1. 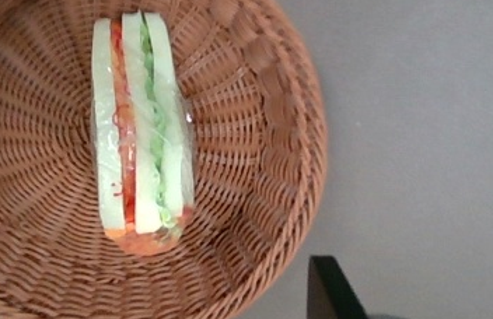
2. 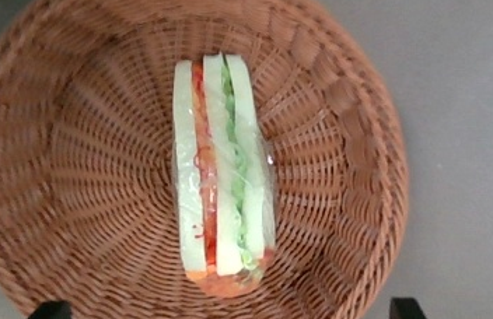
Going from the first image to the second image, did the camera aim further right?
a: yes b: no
b
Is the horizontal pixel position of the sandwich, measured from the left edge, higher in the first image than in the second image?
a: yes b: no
b
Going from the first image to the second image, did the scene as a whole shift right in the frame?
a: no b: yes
b
